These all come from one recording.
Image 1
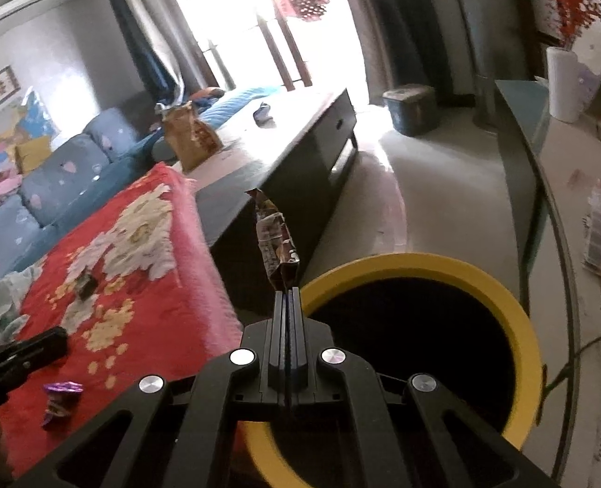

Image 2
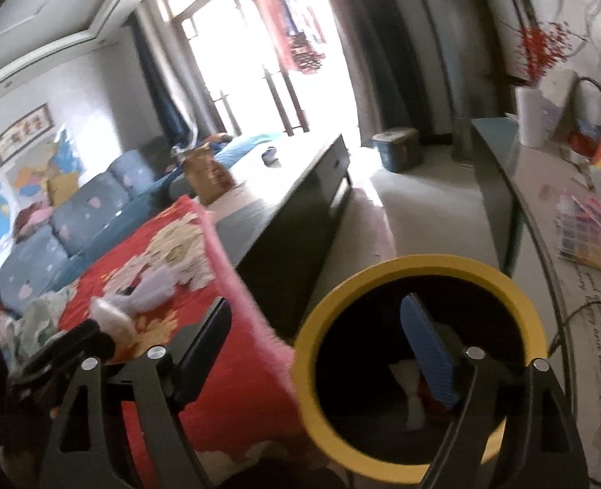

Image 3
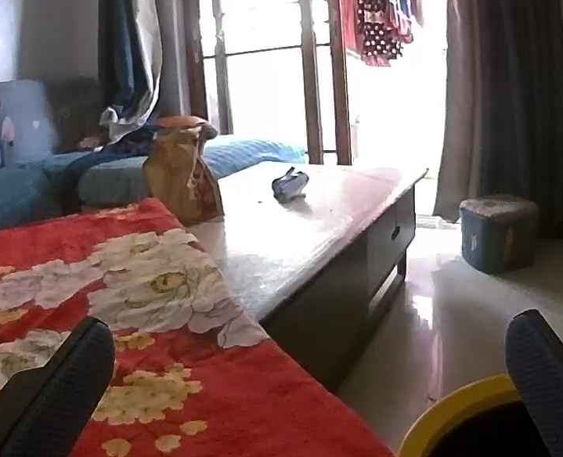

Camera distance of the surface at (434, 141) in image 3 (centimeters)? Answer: approx. 261.9 centimetres
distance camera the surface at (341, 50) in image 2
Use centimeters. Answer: approx. 144.9 centimetres
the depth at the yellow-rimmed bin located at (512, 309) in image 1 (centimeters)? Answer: approx. 20.3 centimetres
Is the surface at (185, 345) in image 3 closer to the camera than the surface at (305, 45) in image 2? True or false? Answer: true
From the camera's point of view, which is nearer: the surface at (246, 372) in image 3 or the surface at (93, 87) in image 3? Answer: the surface at (246, 372) in image 3
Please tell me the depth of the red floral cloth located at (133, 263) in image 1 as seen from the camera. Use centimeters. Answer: approx. 36.8 centimetres
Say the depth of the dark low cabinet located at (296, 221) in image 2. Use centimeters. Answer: approx. 91.3 centimetres
